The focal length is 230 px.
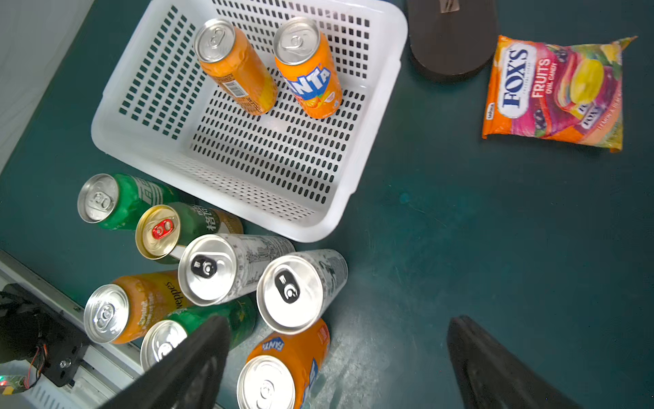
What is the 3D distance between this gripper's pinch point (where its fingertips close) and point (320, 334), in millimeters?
200

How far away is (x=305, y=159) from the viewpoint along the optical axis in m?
0.360

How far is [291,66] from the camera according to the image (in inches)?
9.93

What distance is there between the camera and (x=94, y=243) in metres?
0.396

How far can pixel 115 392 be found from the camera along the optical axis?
338 mm

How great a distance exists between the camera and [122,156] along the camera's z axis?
0.282m

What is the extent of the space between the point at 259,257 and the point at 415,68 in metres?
0.344

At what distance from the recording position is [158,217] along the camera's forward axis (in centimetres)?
25.1

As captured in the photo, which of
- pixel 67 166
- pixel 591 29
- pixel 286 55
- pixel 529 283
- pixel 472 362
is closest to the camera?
pixel 472 362

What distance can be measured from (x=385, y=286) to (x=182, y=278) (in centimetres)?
23.4

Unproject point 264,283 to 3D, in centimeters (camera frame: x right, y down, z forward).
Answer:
(-5.6, 6.4, 18.8)

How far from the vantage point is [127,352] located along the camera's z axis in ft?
1.143

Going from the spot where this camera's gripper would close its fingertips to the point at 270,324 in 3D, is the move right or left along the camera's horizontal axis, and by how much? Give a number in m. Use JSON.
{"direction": "left", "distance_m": 0.049}

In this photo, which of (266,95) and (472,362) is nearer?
(472,362)

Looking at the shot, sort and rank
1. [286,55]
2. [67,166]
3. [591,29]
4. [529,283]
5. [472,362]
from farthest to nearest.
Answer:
[67,166] > [591,29] > [529,283] > [286,55] > [472,362]

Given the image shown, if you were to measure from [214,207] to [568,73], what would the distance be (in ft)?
1.705

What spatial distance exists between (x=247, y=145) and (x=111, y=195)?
0.183m

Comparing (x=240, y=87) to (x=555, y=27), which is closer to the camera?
(x=240, y=87)

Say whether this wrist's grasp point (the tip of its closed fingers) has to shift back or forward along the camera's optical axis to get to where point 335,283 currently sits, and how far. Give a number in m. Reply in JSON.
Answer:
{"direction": "forward", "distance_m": 0.125}

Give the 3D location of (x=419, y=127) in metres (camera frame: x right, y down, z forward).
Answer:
(0.129, -0.100, 0.342)

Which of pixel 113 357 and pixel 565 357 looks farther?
pixel 113 357

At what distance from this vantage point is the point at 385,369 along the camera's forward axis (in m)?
0.291

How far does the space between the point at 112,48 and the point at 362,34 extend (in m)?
0.542

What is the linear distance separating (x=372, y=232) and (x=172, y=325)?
247 mm

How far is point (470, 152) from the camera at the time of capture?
32.4 cm

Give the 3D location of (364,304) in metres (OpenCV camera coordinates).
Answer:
(0.043, 0.130, 0.309)

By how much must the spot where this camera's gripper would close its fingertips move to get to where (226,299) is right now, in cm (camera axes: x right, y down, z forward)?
(-9.2, 2.8, 10.1)
